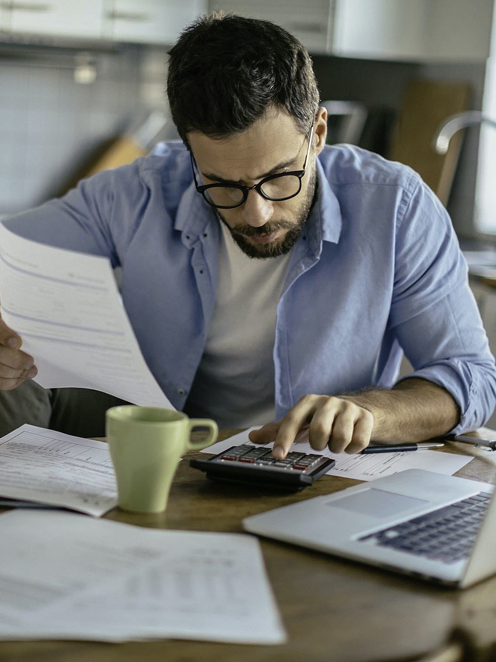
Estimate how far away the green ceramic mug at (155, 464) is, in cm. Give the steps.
Edge pixels: (105, 432), (218, 432)
Actual size across the view ≈ 11.0 cm
Size in the image = 218 - 105 = 113 px
Focal length ≈ 980 px
Depth = focal length * actual size / size in the image = 980 * 11.0 / 113 = 95.4 cm
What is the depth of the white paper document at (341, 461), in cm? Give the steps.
Edge pixels: (217, 442), (454, 473)
Actual size across the view ≈ 29.6 cm
Size in the image = sqrt((454 - 217)^2 + (473 - 442)^2) = 239 px
Depth = focal length * actual size / size in the image = 980 * 29.6 / 239 = 121.4 cm
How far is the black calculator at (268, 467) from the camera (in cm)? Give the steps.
Edge pixels: (192, 459), (318, 478)
Actual size across the view ≈ 14.1 cm
Size in the image = sqrt((318 - 192)^2 + (478 - 459)^2) = 127 px
Depth = focal length * actual size / size in the image = 980 * 14.1 / 127 = 108.8 cm
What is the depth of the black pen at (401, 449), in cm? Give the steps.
Edge pixels: (362, 450), (443, 445)
Actual size across the view ≈ 10.6 cm
Size in the image = sqrt((443 - 362)^2 + (450 - 445)^2) = 81 px
Depth = focal length * actual size / size in the image = 980 * 10.6 / 81 = 128.2 cm
